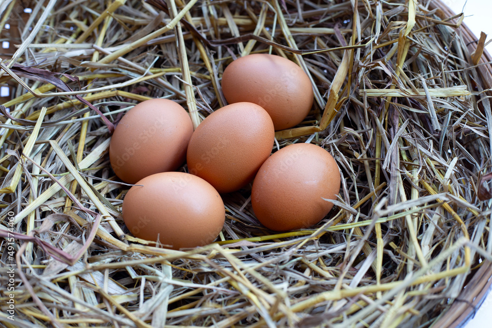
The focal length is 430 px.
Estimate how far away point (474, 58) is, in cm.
25.1
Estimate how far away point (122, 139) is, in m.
0.254
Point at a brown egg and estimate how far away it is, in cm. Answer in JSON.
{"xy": [174, 210], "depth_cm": 21.9}
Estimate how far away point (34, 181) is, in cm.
24.6
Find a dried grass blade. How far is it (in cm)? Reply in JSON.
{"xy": [63, 181], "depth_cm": 25.0}
